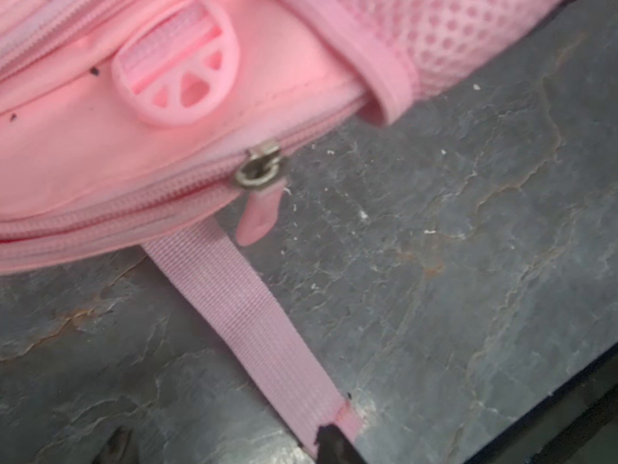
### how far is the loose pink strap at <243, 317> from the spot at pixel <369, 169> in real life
About 107 mm apart.

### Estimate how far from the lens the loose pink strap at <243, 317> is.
156 mm, roughly.

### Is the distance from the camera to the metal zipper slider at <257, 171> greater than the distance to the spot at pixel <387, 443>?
No.

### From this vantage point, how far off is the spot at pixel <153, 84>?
83 mm from the camera.

